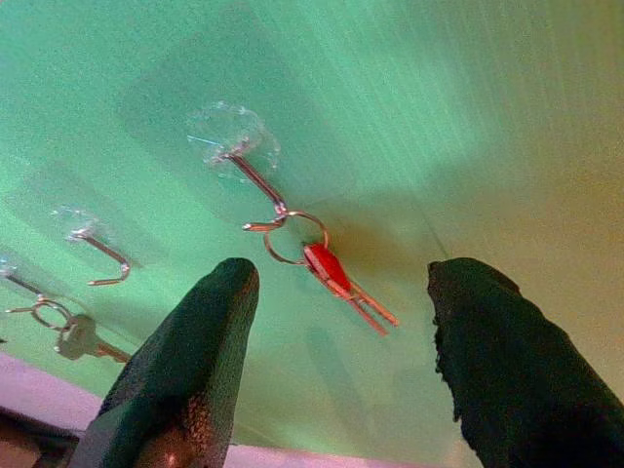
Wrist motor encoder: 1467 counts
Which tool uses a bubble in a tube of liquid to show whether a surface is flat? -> A spirit level
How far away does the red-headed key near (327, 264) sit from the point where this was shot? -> In this image, the depth of the red-headed key near (327, 264) is roughly 12.5 cm.
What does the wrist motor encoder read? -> 1467 counts
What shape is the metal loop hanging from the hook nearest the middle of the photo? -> A round ring
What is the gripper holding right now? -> Nothing
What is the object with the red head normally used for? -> Opening locks
